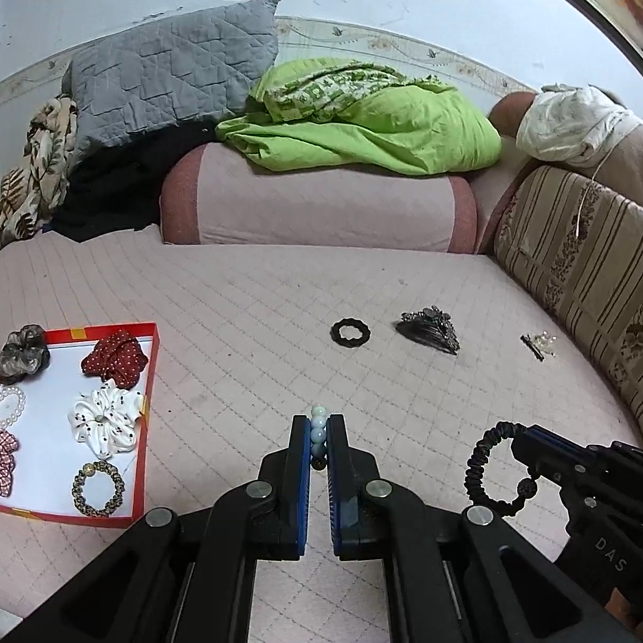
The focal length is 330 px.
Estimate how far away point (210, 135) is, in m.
0.660
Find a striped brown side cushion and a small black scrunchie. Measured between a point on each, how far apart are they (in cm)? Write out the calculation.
Striped brown side cushion: at (592, 286), depth ≈ 47.9 cm
Small black scrunchie: at (357, 324), depth ≈ 49.0 cm
Difference across the image ≈ 50.4 cm
Depth difference = 49.0 - 47.9 = 1.1 cm
Straight-line distance = sqrt(difference across the image^2 + depth difference^2) = sqrt(50.4^2 + 1.1^2) = 50.4 cm
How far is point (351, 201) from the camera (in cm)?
68.7
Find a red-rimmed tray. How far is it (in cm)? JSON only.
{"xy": [49, 453], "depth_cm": 24.0}
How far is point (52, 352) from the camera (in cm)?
34.7
